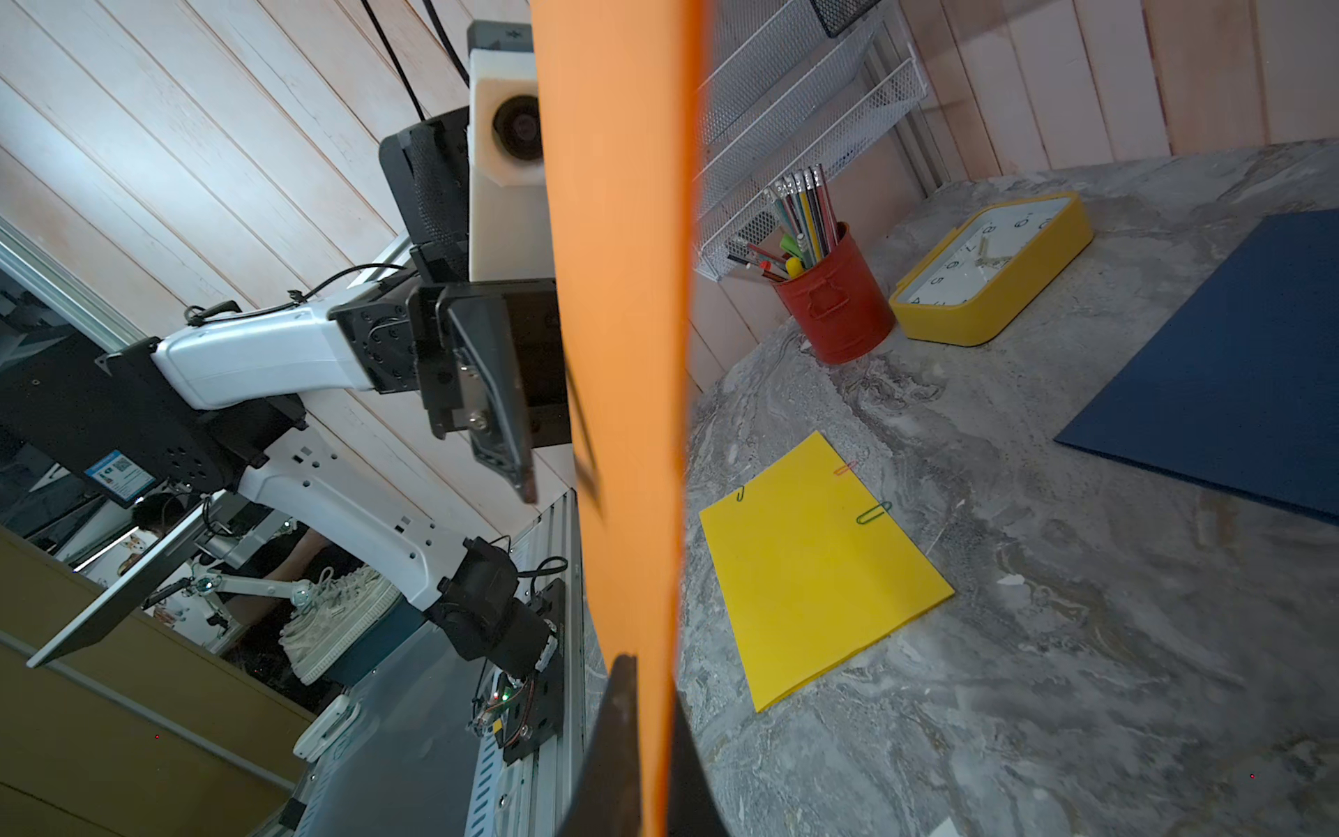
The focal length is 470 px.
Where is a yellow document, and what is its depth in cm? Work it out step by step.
Position in the image: (812, 571)
Edge pixels: (727, 610), (887, 512)
Size in the image = sqrt((887 - 727)^2 + (610 - 512)^2) = 188 px
Actual size: about 15.0 cm
Depth = focal length * actual size / size in the image = 470 * 15.0 / 188 = 37.5 cm
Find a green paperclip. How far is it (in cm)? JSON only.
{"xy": [872, 511], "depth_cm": 37.2}
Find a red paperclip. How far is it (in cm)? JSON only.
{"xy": [845, 469], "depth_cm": 42.2}
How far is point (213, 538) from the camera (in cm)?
80.8
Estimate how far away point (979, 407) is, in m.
0.37
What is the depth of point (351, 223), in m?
0.64
